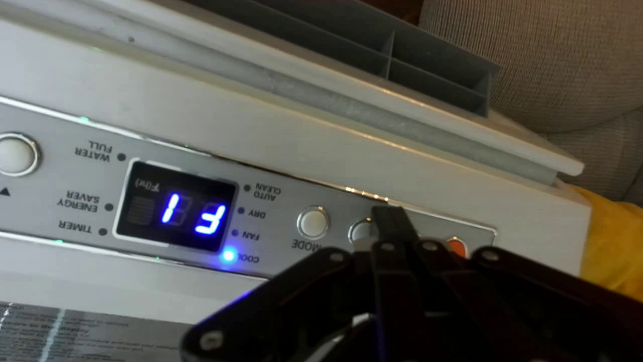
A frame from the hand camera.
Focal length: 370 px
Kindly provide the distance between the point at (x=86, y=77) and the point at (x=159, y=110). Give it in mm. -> Best guess: 26 millimeters.
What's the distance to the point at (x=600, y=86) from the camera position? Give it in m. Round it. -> 0.58 meters.
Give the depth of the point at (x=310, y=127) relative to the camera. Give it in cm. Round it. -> About 16 centimeters from the camera.
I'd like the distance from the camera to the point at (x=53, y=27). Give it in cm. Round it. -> Close to 13 centimeters.
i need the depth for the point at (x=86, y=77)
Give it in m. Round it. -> I'd say 0.13 meters.
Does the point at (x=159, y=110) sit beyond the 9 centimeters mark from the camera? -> yes
